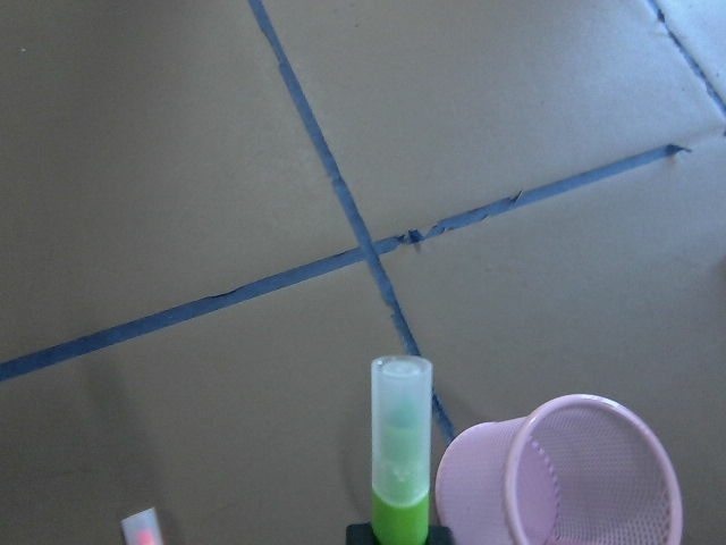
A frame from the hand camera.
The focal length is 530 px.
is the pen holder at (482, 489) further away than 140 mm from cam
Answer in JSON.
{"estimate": true}
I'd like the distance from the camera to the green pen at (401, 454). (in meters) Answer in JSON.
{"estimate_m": 0.17}
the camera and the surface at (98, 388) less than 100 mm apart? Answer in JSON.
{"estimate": false}
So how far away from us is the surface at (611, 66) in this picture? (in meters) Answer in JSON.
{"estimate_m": 0.49}
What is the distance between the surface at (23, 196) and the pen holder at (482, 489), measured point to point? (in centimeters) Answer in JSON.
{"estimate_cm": 32}
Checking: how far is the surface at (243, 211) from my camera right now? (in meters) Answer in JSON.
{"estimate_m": 0.36}
